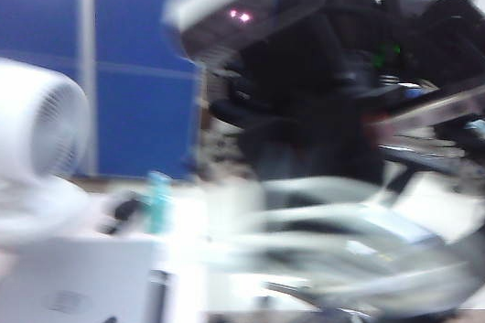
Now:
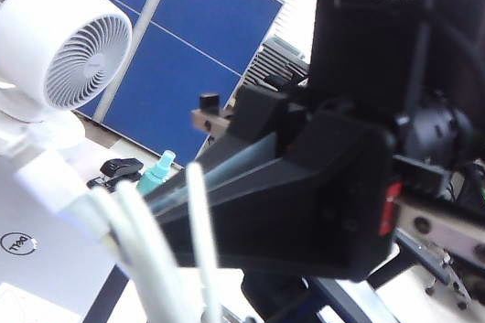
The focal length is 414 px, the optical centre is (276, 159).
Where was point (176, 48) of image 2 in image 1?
[126, 77]
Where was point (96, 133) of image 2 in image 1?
[90, 183]
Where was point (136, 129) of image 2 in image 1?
[126, 166]
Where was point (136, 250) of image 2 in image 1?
moved
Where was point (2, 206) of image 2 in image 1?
[41, 279]
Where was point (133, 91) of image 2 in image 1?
[106, 133]
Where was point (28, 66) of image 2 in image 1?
[5, 155]
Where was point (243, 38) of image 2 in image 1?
hidden
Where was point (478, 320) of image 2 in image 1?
out of view
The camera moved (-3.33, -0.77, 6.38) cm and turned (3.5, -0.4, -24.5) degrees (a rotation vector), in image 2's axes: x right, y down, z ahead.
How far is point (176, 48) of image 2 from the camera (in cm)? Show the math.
In image 1: (126, 77)
Lens distortion: small
Without the rotation = (126, 77) rotated by (-3.5, 0.4, 24.5) degrees = (173, 49)
Shift in x = 173 - 176 = -3 px, too small to triangulate
Depth: about 246.9 cm
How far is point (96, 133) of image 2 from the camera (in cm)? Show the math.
In image 1: (90, 183)
Lens distortion: small
Without the rotation = (90, 183) rotated by (-3.5, 0.4, 24.5) degrees = (95, 129)
Shift in y = 129 - 133 = -4 px, too small to triangulate
Depth: about 258.4 cm
